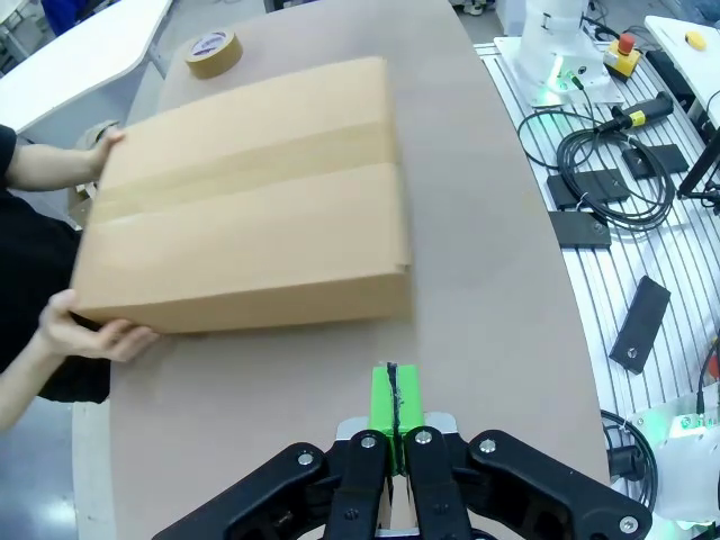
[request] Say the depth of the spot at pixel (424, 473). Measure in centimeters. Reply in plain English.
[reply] The camera is separated from the spot at pixel (424, 473) by 9.0 centimeters.
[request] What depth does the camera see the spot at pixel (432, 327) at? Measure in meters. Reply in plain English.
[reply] The estimated depth of the spot at pixel (432, 327) from the camera is 0.436 meters.
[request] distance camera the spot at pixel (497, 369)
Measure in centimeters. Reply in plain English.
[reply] Along the camera's viewing axis, the spot at pixel (497, 369) is 40.8 centimeters out.
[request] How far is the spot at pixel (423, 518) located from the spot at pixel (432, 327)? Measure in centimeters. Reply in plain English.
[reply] The vector from the spot at pixel (423, 518) to the spot at pixel (432, 327) has a length of 36.8 centimeters.
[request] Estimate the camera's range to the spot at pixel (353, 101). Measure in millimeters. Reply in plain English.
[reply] The spot at pixel (353, 101) has a depth from the camera of 369 millimeters.
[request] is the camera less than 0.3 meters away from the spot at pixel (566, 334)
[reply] No
